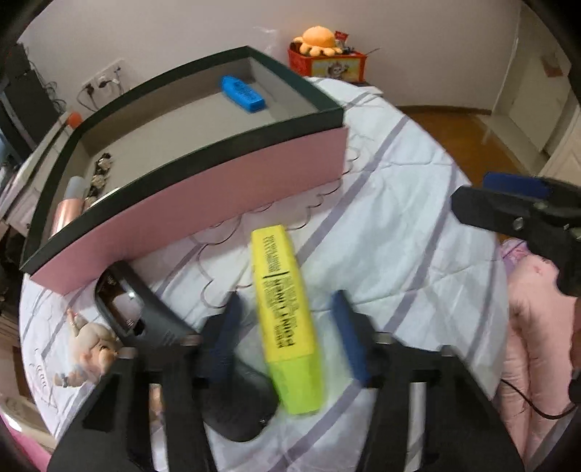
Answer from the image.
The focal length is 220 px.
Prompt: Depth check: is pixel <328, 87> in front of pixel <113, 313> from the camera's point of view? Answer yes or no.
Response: no

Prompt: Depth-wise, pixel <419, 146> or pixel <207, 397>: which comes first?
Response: pixel <207, 397>

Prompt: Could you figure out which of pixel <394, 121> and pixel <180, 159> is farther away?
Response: pixel <394, 121>

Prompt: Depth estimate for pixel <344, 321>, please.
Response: 93 millimeters

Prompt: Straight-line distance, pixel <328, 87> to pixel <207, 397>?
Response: 319 millimeters

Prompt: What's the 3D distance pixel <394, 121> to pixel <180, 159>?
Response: 208 millimeters

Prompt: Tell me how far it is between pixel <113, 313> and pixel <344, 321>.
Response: 141 millimeters

